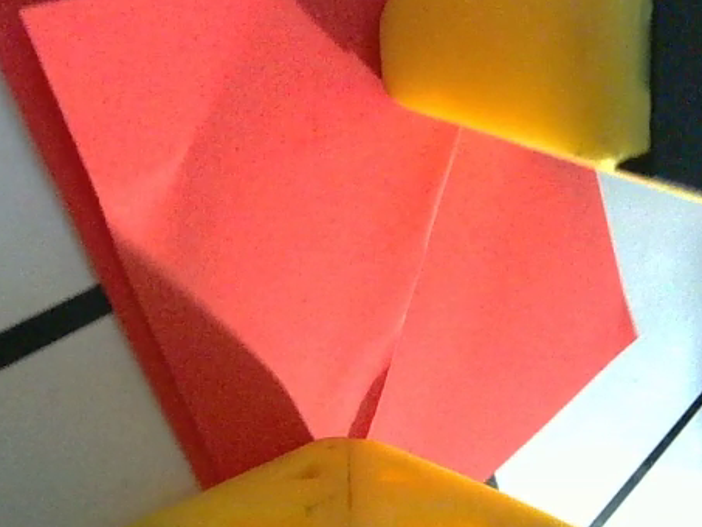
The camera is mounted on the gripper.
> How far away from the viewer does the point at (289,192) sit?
86 mm
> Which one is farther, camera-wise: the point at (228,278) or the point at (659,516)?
the point at (659,516)
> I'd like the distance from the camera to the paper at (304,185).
87 mm
